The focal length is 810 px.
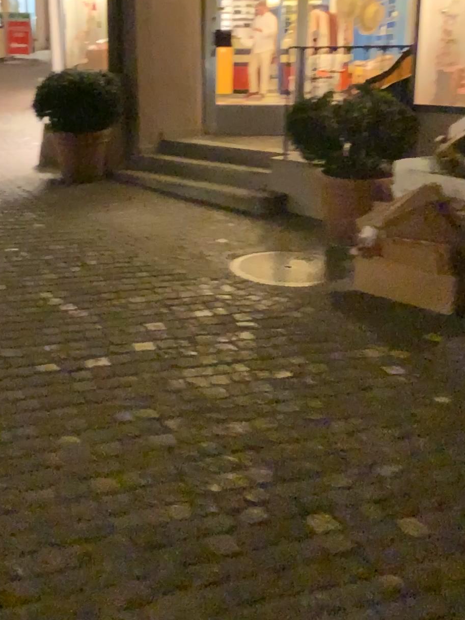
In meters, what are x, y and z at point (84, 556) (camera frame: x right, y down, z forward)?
(-0.40, 0.66, 2.23)

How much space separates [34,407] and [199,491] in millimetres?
821

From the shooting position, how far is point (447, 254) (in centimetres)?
428

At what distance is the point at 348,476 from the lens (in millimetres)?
2712

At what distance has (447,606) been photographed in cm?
215

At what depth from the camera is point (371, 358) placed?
3.68 meters

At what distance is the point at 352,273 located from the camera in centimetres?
458

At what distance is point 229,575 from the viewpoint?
220cm

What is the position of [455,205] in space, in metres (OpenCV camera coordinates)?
(1.18, -0.56, 4.33)

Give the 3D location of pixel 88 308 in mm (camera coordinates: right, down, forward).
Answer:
(-729, -8, 4099)

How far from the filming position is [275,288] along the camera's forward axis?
4.54m

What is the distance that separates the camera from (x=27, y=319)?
3899 millimetres

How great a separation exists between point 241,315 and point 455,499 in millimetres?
1704

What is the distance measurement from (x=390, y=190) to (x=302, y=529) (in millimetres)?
2904

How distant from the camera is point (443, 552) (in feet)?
7.74
